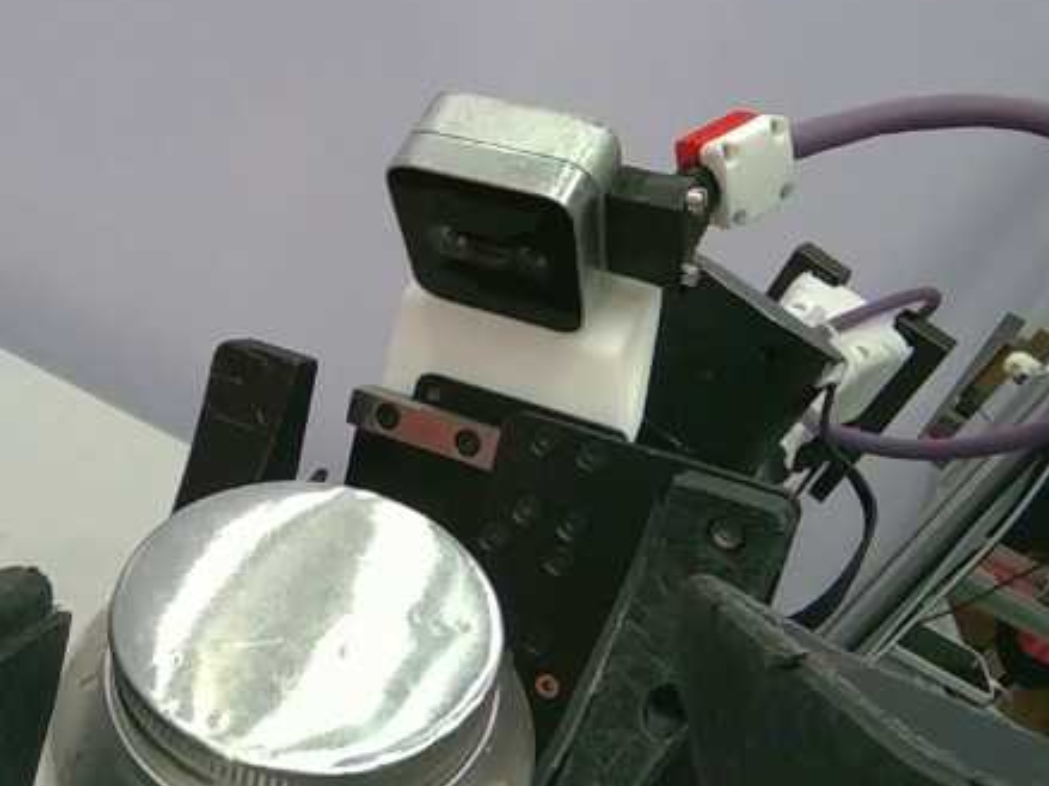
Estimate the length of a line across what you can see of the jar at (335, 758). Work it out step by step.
True size ≈ 6.8 cm
Edges: (48, 758), (531, 758)
Size in the image = 531 - 48 = 483 px
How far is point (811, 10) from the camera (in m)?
0.62
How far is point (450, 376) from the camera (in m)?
0.23
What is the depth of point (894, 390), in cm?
51.1
